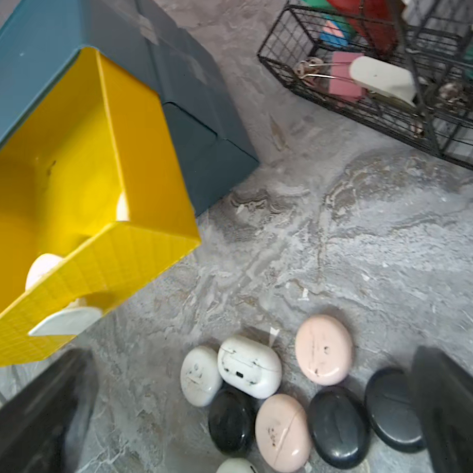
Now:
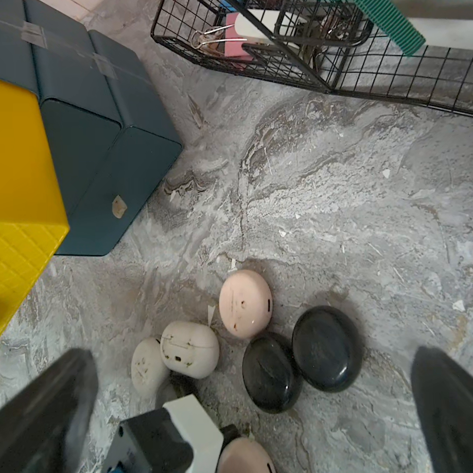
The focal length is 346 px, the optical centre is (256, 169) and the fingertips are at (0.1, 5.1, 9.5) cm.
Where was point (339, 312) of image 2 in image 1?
[426, 371]
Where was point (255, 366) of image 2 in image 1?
[325, 415]
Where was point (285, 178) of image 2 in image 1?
[375, 225]
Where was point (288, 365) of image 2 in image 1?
[361, 418]
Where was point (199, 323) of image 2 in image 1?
[261, 344]
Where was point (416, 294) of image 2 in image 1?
out of view
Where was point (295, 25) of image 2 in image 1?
[419, 86]
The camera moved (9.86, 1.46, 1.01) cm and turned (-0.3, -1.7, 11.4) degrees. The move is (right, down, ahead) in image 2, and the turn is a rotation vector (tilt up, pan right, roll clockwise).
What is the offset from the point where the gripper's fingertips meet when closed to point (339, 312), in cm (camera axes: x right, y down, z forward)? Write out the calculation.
Match in image 1: (426, 371)
Lens distortion: small
Without the rotation = (426, 371) rotated by (0.3, 1.7, -11.4) degrees = (476, 333)
Parallax in x = 476 - 339 = 137 px
Pixels from centre = 476 - 256 = 220 px
Depth = (focal length × move right - pixels from centre × move ahead) / parallax = (346 × 9.86 - 220 × 1.01) / 137 = (3411.56 - 222.2) / 137 = 3189.36 / 137 = 23.3 cm
Right of the camera ≈ 5.6 cm
Down from the camera ≈ 9.0 cm
Offset = (right, down, depth) - fingertips = (5.6, 9.0, 23.3) - (0.1, 5.1, 9.5) = (5.5, 3.9, 13.8) cm
Would the fingertips close on that exact spot? no
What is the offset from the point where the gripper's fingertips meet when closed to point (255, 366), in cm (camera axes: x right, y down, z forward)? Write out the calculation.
Match in image 1: (325, 415)
Lens distortion: small
Without the rotation = (325, 415) rotated by (0.3, 1.7, -11.4) degrees = (383, 395)
Parallax in x = 383 - 255 = 128 px
Pixels from centre = 383 - 256 = 127 px
Depth = (focal length × move right - pixels from centre × move ahead) / parallax = (346 × 9.86 - 127 × 1.01) / 128 = (3411.56 - 128.27) / 128 = 3283.29 / 128 = 25.7 cm
Right of the camera ≈ -0.1 cm
Down from the camera ≈ 13.7 cm
Offset = (right, down, depth) - fingertips = (-0.1, 13.7, 25.7) - (0.1, 5.1, 9.5) = (-0.2, 8.6, 16.2) cm
Would the fingertips close on that exact spot? no
